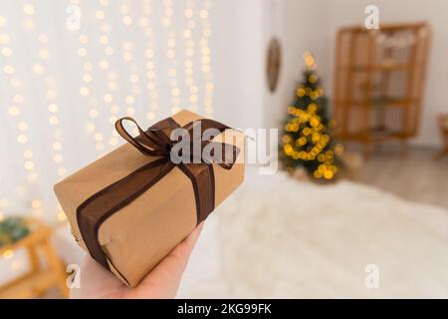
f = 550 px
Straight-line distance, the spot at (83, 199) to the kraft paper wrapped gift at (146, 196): 5.9 centimetres.
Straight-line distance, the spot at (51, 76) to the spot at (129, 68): 9.5 centimetres.
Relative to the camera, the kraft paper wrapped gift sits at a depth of 49.2 centimetres.
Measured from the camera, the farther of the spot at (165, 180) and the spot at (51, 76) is the spot at (51, 76).
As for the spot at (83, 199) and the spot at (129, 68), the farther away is the spot at (129, 68).
